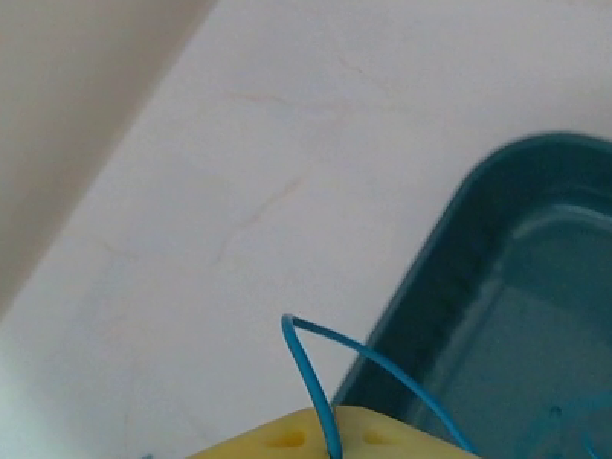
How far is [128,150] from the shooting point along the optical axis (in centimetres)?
55.2

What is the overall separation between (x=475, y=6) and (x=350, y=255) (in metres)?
0.199

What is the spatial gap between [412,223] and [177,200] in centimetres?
20.8

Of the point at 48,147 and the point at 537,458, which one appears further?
the point at 48,147

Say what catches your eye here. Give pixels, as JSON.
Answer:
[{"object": "blue cable", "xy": [307, 368]}]

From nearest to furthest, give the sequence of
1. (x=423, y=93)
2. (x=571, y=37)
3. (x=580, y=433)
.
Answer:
(x=580, y=433), (x=571, y=37), (x=423, y=93)

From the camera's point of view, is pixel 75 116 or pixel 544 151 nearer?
pixel 544 151

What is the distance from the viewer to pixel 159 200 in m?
0.509

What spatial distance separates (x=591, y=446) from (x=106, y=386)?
34.1 centimetres

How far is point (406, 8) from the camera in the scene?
450 millimetres

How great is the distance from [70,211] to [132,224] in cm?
14.1

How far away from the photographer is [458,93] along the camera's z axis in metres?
0.401

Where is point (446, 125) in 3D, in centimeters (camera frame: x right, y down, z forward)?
(9.4, -7.0, 39.7)

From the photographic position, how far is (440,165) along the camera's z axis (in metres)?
0.389

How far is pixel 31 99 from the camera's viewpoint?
55.9 centimetres

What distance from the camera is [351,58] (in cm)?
45.9

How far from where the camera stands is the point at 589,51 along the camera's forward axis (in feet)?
1.198

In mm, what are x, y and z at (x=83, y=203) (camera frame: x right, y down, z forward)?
(-204, -24, 556)
